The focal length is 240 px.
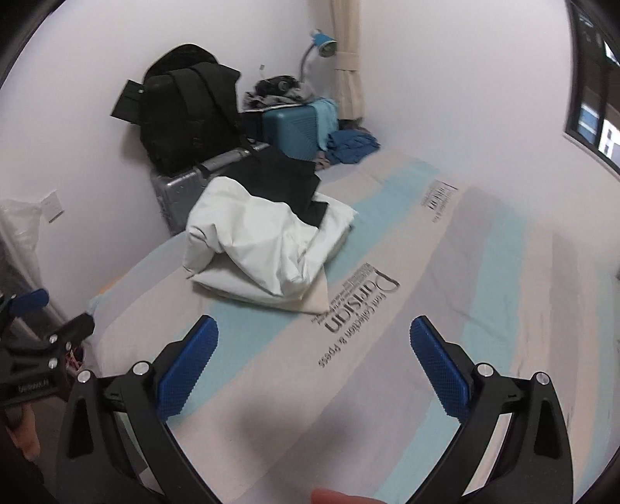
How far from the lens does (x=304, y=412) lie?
0.290m

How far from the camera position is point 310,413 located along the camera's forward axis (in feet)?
0.951

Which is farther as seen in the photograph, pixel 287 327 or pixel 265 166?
pixel 265 166

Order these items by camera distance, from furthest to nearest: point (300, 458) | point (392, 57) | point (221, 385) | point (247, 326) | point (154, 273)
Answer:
1. point (392, 57)
2. point (154, 273)
3. point (247, 326)
4. point (221, 385)
5. point (300, 458)

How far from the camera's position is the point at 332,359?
359 millimetres

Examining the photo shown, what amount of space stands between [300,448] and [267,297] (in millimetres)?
236

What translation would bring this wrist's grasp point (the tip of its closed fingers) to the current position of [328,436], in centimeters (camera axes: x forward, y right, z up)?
(13.5, 1.8, -21.5)

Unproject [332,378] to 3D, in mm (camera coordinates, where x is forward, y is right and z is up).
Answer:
(334, 27, -189)

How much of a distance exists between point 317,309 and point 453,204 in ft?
2.032

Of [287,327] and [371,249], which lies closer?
[287,327]

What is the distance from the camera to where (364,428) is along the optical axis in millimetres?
274

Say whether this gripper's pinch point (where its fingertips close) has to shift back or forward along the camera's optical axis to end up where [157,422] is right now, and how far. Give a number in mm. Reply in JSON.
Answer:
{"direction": "back", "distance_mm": 87}

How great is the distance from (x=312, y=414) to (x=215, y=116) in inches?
30.92

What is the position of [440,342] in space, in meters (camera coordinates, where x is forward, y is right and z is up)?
(0.084, 0.051, -0.036)

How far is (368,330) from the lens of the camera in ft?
1.317

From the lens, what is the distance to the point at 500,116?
0.615 metres

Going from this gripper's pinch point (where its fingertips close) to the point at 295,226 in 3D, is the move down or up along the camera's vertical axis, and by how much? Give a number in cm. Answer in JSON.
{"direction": "up", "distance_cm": 8.5}

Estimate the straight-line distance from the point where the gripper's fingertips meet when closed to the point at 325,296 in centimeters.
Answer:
29.6

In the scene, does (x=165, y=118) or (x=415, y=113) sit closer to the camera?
(x=165, y=118)

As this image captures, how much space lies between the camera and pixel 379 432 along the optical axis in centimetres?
27.0

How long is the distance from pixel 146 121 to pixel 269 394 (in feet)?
2.519

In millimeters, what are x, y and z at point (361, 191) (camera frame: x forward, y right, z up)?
(778, 154, 206)

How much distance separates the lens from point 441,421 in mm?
272

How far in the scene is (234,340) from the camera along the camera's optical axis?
371 millimetres

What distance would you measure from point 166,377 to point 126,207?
0.927 m

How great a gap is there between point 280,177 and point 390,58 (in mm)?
833

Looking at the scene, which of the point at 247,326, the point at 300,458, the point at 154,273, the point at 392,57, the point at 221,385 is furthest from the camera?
the point at 392,57
